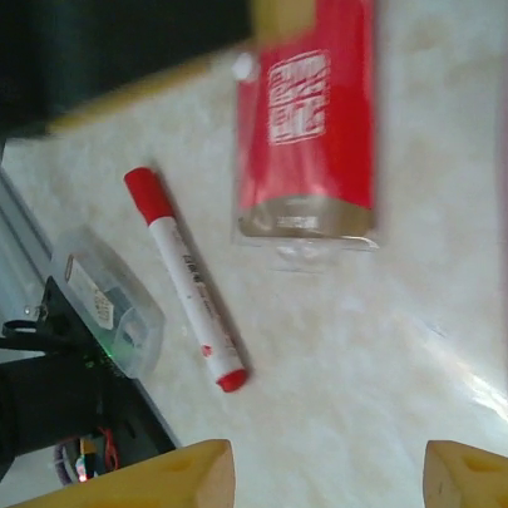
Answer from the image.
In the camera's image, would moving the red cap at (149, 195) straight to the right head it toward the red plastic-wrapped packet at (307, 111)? yes
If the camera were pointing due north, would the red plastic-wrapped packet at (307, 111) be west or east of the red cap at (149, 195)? east
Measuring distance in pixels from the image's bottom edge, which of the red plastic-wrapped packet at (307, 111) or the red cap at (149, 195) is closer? the red cap
